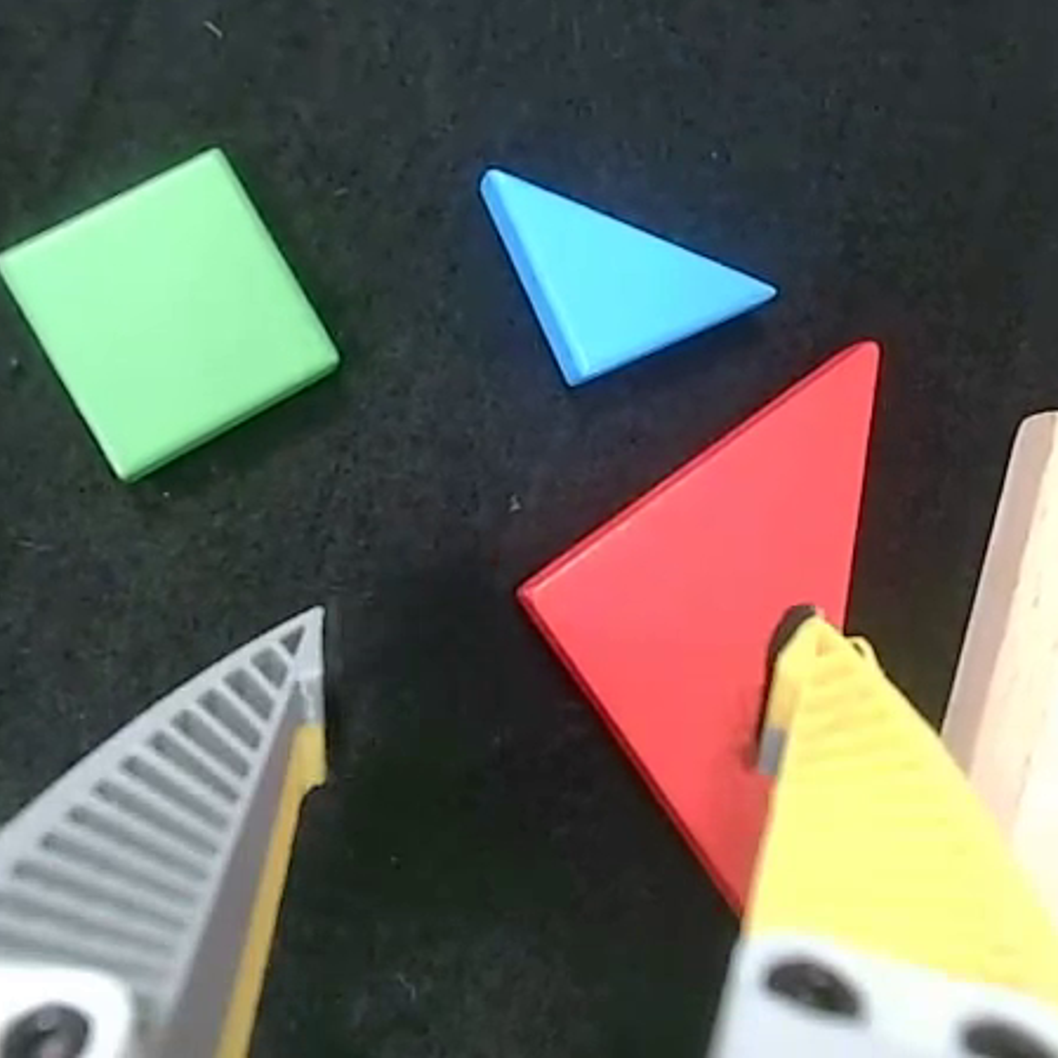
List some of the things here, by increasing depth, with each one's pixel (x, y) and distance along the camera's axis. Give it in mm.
red triangle block: [665, 616]; 154 mm
blue triangle block: [606, 293]; 158 mm

